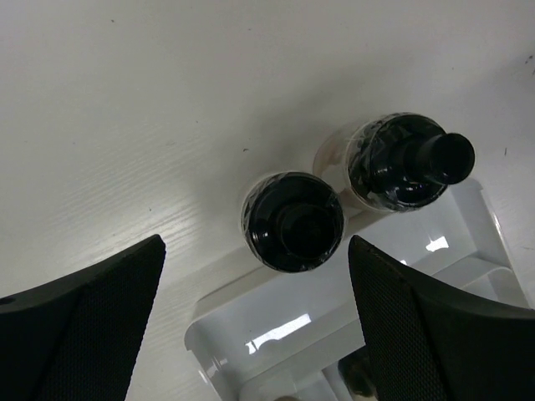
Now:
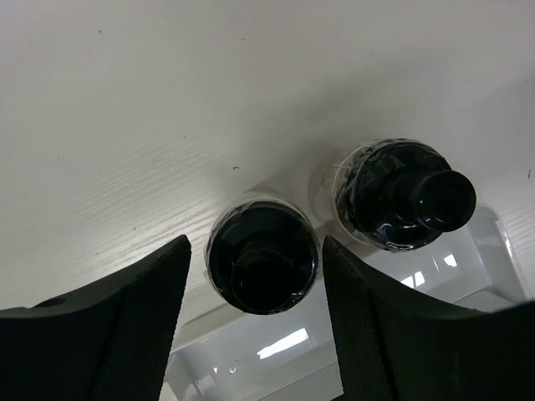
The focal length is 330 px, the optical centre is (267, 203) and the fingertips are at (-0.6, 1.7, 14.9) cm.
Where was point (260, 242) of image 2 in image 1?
[296, 204]
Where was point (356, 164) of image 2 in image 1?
[368, 135]
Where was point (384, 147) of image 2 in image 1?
[392, 119]
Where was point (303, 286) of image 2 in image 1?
[331, 245]
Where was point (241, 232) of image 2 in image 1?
[277, 197]
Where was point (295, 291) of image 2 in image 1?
[328, 247]
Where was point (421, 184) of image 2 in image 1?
[429, 145]
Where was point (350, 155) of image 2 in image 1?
[360, 129]
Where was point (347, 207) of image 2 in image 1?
[361, 173]
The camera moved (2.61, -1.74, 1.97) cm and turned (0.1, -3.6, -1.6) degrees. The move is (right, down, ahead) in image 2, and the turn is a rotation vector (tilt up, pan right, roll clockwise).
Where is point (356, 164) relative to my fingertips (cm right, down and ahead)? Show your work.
Same point in image 1: (368, 135)
Lens distortion: small
Corrected for the turn = (368, 135) rotated by (-0.1, 3.6, 1.6) degrees = (393, 137)
Parallax in x = 393 - 356 = 37 px
Pixels from centre = 393 - 267 = 126 px
Depth = (focal length * move right - pixels from centre * move ahead) / parallax = (330 * 2.61 - 126 * 1.97) / 37 = (861.3 - 248.22) / 37 = 613.08 / 37 = 16.6 cm
Right of the camera = (x - centre x) * depth / focal length = (356 - 267) * 16.6 / 330 = 4.5 cm
Down from the camera = (y - centre y) * depth / focal length = (164 - 203) * 16.6 / 330 = -2.0 cm
Offset = (right, down, depth) - fingertips = (4.5, -2.0, 16.6) - (-0.6, 1.7, 14.9) = (5.1, -3.7, 1.7) cm
Is that point where the fingertips would close? no
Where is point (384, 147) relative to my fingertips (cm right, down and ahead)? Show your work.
Same point in image 1: (392, 119)
Lens distortion: small
Corrected for the turn = (392, 119) rotated by (-0.1, 3.6, 1.6) degrees = (419, 121)
Parallax in x = 419 - 384 = 35 px
Pixels from centre = 419 - 267 = 152 px
Depth = (focal length * move right - pixels from centre * move ahead) / parallax = (330 * 2.61 - 152 * 1.97) / 35 = (861.3 - 299.44) / 35 = 561.86 / 35 = 16.1 cm
Right of the camera = (x - centre x) * depth / focal length = (384 - 267) * 16.1 / 330 = 5.7 cm
Down from the camera = (y - centre y) * depth / focal length = (147 - 203) * 16.1 / 330 = -2.7 cm
Offset = (right, down, depth) - fingertips = (5.7, -2.7, 16.1) - (-0.6, 1.7, 14.9) = (6.3, -4.4, 1.2) cm
Is that point where the fingertips would close? no
